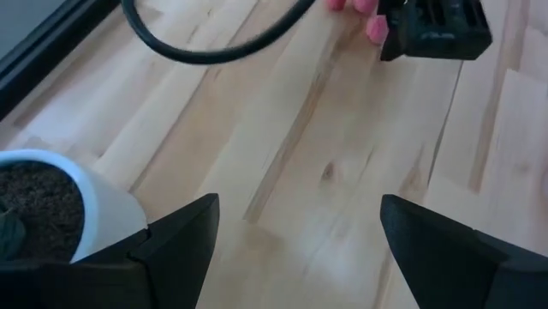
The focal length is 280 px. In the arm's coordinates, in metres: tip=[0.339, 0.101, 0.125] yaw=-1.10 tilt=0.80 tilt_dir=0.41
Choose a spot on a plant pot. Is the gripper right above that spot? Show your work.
Plant pot: pixel (59, 202)
Spot straight below the gripper: (280, 248)
Gap right in the picture ≈ -0.138 m
Gap up in the picture ≈ 0.018 m
Picture right, in the arm's axes = (cos(yaw), sin(yaw)) = (cos(-1.10), sin(-1.10)) = (0.454, -0.891)
Picture up, in the arm's axes = (-sin(yaw), cos(yaw)) = (0.891, 0.454)
Move = gap right * picture right + gap up * picture up = -0.138 * (0.454, -0.891) + 0.018 * (0.891, 0.454) = (-0.047, 0.131) m
New position = tip + move = (0.339, 0.101) + (-0.047, 0.131) = (0.292, 0.232) m
Distance to move = sqrt((-0.047)^2 + 0.131^2) = 0.139 m
Lined up (within 0.02 m)? 0.139 >= 0.02, so no
